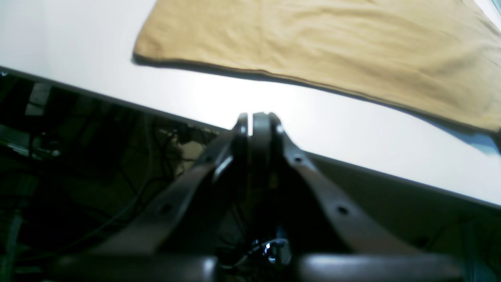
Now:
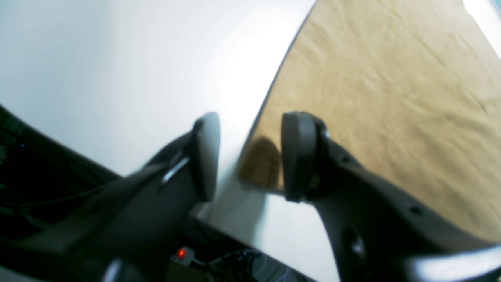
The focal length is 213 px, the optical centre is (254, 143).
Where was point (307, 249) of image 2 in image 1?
[203, 105]
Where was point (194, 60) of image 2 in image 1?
[100, 21]
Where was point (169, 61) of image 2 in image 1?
[83, 25]
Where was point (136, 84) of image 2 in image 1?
[63, 40]
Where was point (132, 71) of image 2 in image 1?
[60, 34]
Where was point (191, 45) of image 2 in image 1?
[97, 15]
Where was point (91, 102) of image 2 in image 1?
[37, 53]
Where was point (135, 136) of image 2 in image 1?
[67, 63]
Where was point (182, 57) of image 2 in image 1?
[92, 21]
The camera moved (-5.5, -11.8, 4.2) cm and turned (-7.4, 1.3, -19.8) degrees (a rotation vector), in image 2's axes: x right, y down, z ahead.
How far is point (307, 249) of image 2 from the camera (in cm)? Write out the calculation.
Match in image 1: (203, 105)
Lens distortion: small
Corrected for the turn = (203, 105) rotated by (7.4, -1.3, 19.8) degrees = (217, 59)
Disparity in y = 59 - 249 = -190 px
Pixels from centre = 59 - 143 = -84 px
Depth = (focal length * move down - pixels from centre * move ahead) / disparity = (213 * (-11.8) - (-84) * 4.2) / (-190) = (-2513.4 - (-352.8)) / (-190) = -2160.6 / (-190) = 11.4 cm
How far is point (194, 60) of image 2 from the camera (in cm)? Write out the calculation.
Match in image 1: (100, 21)
Lens distortion: small
Corrected for the turn = (100, 21) rotated by (7.4, -1.3, 19.8) degrees = (138, -74)
Disparity in y = -74 - 60 = -134 px
Pixels from centre = -74 - 143 = -217 px
Depth = (focal length * move down - pixels from centre * move ahead) / disparity = (213 * (-11.8) - (-217) * 4.2) / (-134) = (-2513.4 - (-911.4)) / (-134) = -1602 / (-134) = 12.0 cm
